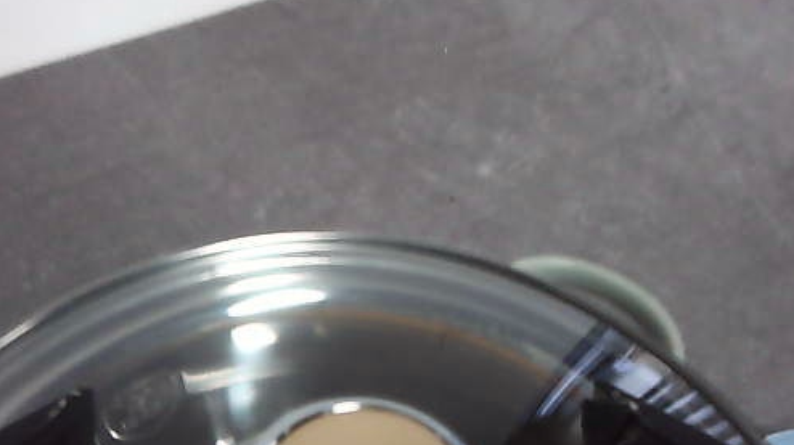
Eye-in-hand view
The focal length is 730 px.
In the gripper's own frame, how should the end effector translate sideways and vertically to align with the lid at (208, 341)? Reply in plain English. Move 1.7 in left and 1.3 in down.
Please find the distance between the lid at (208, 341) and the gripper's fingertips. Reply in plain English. The lid at (208, 341) is 4.3 in away.
